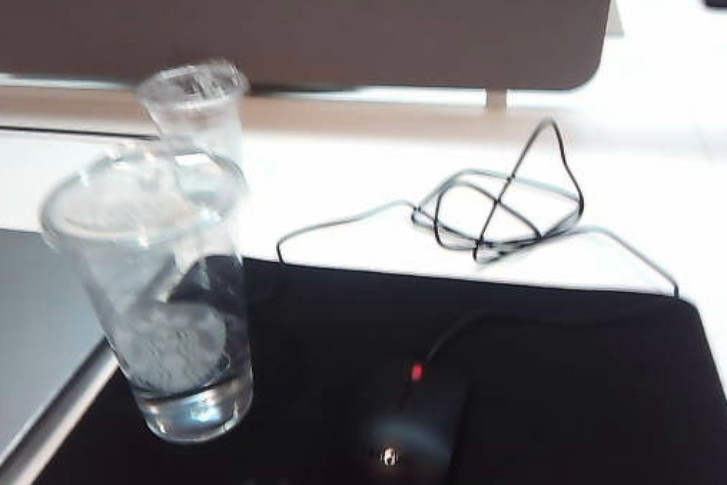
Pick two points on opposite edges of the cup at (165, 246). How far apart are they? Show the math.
Physical span ~ 15.5 cm
Edge pixels: (115, 155), (250, 401)
Apparent span = sqrt((250 - 115)**2 + (401 - 155)**2) = 281 px
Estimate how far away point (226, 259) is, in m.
0.310
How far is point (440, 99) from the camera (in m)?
0.766
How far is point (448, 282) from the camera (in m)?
0.468
